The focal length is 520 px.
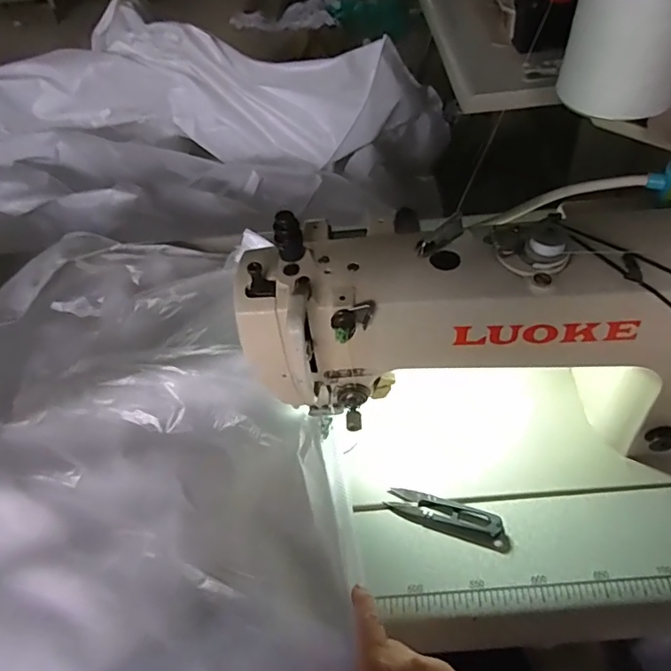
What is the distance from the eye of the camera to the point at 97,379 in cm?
51.0

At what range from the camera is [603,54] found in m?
0.657

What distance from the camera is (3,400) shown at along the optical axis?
0.535 m

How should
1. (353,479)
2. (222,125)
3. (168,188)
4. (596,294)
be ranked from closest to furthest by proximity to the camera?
(596,294)
(353,479)
(168,188)
(222,125)

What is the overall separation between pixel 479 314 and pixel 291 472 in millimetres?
230

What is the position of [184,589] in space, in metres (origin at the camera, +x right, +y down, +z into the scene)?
(-0.115, 0.195, 0.414)

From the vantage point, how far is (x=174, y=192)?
3.148ft

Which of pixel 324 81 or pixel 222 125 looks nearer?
pixel 324 81

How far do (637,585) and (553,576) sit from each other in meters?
0.067

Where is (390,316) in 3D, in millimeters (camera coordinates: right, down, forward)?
(38, -13, 354)

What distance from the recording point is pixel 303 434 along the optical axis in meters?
0.507

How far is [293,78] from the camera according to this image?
3.865 ft

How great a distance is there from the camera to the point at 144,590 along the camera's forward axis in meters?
0.415

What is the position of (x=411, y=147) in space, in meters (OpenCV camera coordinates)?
(0.245, -0.600, 1.630)

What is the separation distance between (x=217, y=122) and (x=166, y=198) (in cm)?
48.6

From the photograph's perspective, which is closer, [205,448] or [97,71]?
[205,448]

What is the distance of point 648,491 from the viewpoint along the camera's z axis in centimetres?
46.1

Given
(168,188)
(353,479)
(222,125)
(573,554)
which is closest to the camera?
(573,554)

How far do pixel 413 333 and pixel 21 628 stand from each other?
1.128 feet

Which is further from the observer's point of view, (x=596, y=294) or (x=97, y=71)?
(x=97, y=71)

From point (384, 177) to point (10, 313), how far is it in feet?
3.205

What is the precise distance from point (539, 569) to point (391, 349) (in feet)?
0.766

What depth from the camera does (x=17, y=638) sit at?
0.383 meters
